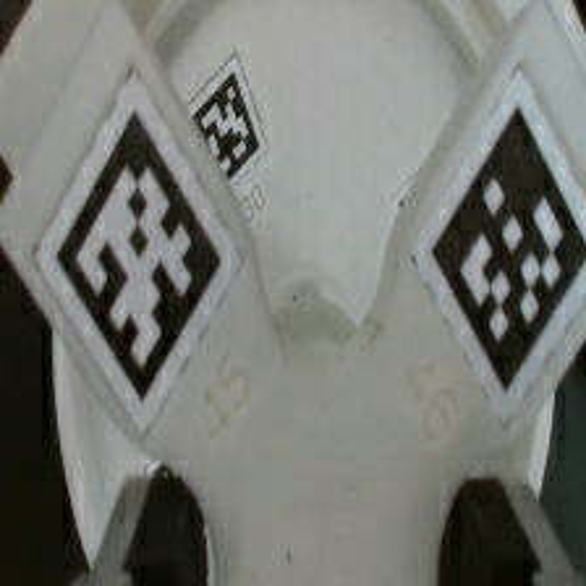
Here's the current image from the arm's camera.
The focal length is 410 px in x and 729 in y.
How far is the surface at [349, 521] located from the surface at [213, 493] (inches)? My estimate is 0.8 in.
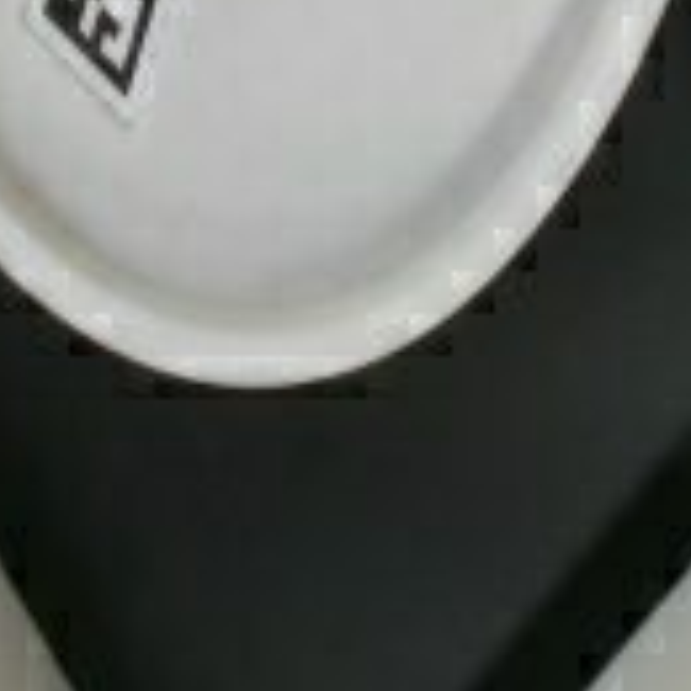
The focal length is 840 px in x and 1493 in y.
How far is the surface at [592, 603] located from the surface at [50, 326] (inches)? My estimate is 5.4 in.
